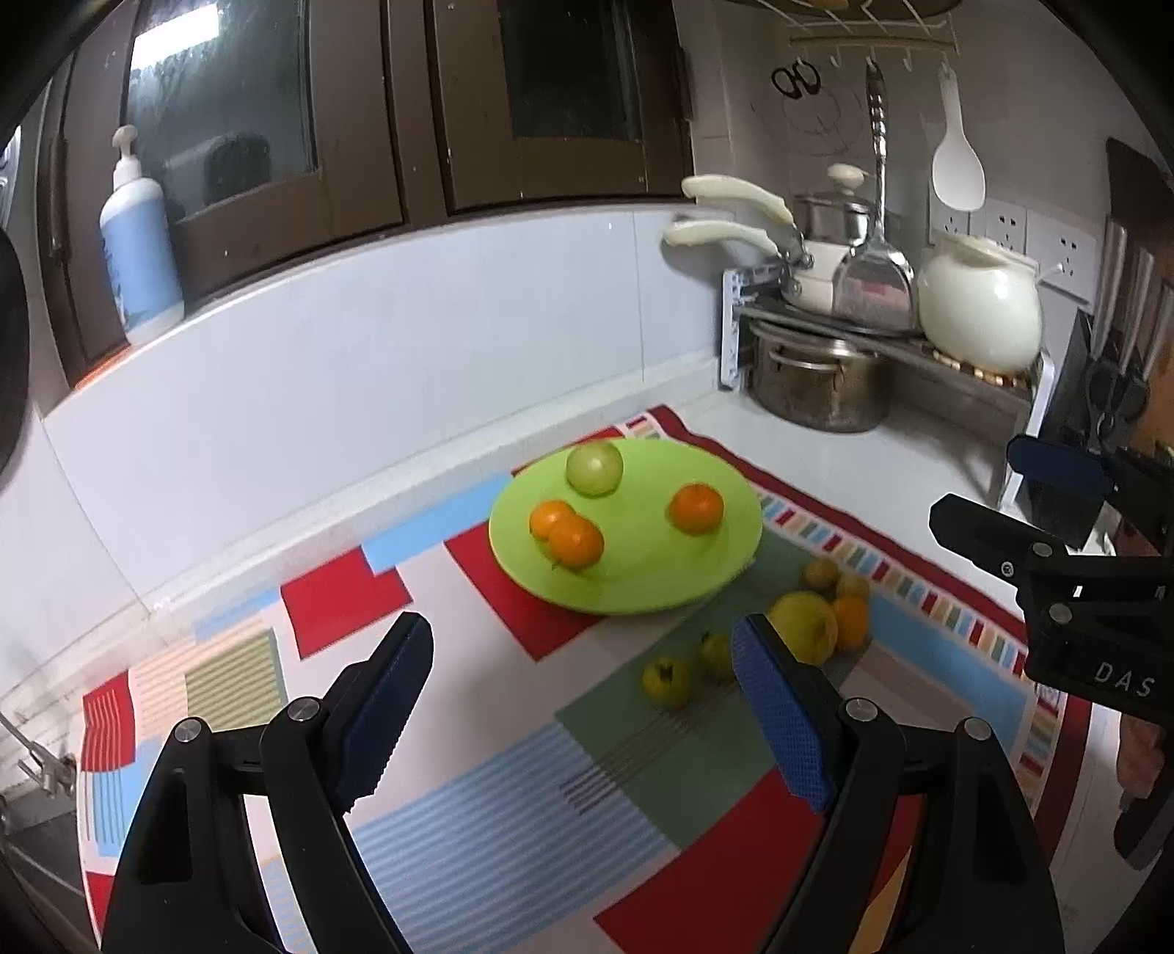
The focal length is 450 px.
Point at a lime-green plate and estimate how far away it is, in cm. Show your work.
Location: (650, 568)
Edges: (491, 543), (760, 509)
Size in pixels = sqrt((760 - 491)^2 + (543 - 509)^2) = 271 px
True size: about 21.6 cm
Depth = focal length * true size / size in pixels = 450 * 21.6 / 271 = 35.9 cm
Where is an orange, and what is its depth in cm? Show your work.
Location: (695, 508)
Edges: (668, 508), (723, 508)
Size in pixels = 723 - 668 = 55 px
True size: about 4.3 cm
Depth = focal length * true size / size in pixels = 450 * 4.3 / 55 = 35.2 cm
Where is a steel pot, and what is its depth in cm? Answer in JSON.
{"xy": [817, 382], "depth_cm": 44.2}
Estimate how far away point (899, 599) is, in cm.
27.1
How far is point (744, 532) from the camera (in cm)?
33.1
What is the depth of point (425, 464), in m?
0.39
